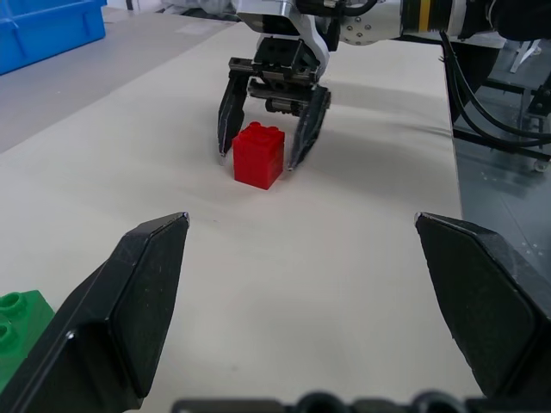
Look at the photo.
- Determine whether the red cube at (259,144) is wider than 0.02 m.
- yes
